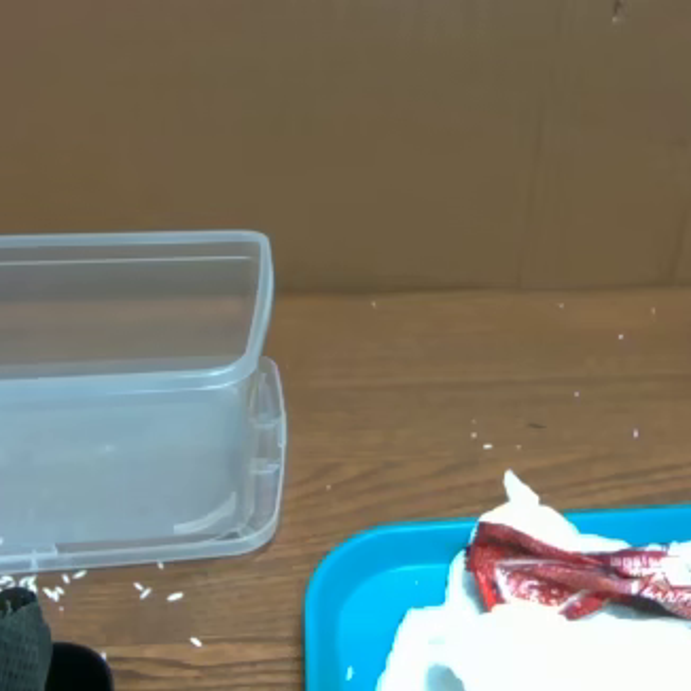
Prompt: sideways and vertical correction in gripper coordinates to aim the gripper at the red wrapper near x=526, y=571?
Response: right: 6.3 cm; down: 13.0 cm

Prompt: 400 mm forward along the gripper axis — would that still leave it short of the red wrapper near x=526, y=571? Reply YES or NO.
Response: NO

